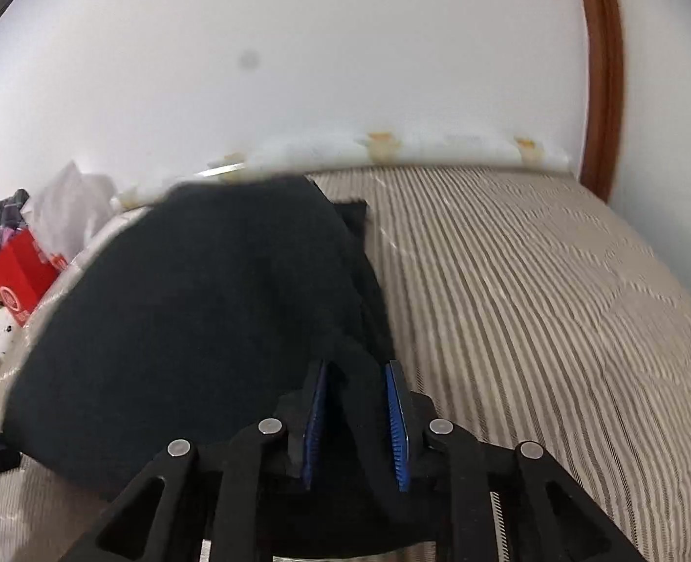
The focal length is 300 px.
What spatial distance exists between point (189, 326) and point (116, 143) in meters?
0.601

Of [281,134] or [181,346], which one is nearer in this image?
[181,346]

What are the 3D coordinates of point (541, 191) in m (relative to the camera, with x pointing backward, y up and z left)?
(-0.363, 0.137, -0.289)

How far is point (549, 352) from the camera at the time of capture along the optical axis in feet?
0.539

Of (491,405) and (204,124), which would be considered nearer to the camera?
(491,405)

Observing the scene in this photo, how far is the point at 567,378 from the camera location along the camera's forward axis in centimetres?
14.6

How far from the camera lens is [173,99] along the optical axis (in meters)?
0.408

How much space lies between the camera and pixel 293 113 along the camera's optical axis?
43.1cm

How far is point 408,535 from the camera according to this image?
79mm

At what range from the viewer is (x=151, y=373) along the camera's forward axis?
0.130 metres

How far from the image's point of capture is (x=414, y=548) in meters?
0.088

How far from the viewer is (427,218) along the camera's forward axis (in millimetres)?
316

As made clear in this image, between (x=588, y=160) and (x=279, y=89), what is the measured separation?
0.581m

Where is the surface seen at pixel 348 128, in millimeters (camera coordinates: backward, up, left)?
(-441, 247, -4)

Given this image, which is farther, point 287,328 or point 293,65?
point 293,65

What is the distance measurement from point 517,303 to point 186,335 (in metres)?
0.227

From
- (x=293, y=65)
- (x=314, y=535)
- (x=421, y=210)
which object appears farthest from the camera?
(x=293, y=65)

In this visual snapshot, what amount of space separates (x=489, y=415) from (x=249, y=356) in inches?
5.17

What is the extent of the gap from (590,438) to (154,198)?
2.171ft

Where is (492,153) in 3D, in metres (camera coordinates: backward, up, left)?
(-0.396, 0.200, -0.226)

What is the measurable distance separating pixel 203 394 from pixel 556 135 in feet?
2.023

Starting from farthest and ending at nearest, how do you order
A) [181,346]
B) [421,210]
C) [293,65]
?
[293,65] > [421,210] > [181,346]

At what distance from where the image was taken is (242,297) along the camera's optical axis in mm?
153
